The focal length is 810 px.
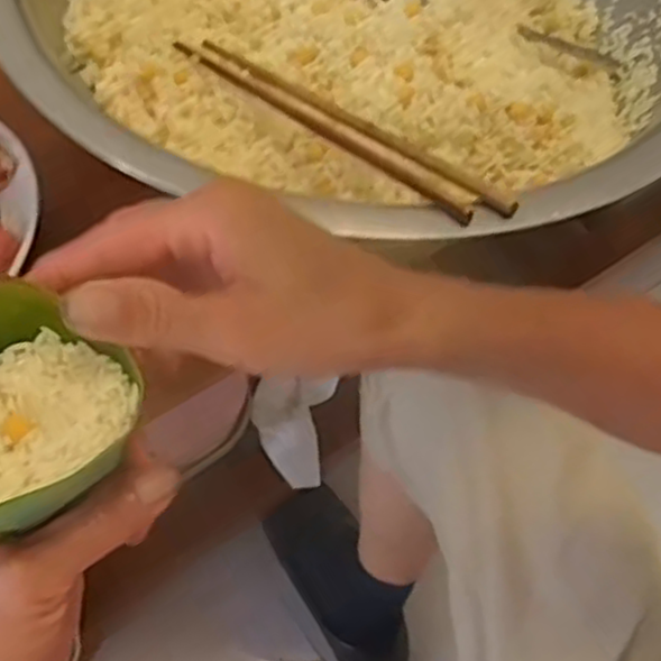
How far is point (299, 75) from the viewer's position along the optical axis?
0.451m

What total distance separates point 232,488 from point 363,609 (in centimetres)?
16.7

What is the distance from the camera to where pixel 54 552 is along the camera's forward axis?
24.5 cm

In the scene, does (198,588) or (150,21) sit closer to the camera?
(150,21)

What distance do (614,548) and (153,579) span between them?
1.530ft

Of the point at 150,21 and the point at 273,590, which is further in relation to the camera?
the point at 273,590

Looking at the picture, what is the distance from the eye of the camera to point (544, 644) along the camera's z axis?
0.462 meters

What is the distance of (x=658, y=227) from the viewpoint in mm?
1055

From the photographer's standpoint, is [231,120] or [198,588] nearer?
[231,120]

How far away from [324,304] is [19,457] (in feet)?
0.338

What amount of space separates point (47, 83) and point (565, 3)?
1.147 feet

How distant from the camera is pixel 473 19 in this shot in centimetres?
47.0

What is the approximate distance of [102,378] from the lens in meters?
0.254

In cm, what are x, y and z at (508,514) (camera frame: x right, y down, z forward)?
(10.2, 10.5, 46.9)

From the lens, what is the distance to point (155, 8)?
48.4 cm

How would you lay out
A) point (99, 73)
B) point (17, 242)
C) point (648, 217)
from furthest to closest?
point (648, 217) > point (99, 73) > point (17, 242)

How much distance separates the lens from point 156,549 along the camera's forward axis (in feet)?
2.545

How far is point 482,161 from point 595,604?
251 millimetres

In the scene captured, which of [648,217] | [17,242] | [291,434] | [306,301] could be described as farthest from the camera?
[648,217]

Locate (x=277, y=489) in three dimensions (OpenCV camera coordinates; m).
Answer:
(-0.051, 0.153, 0.785)

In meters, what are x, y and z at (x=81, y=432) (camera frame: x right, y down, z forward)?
(-0.075, 0.031, 0.244)

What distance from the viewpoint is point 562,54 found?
1.685 ft

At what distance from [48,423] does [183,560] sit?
1.863ft
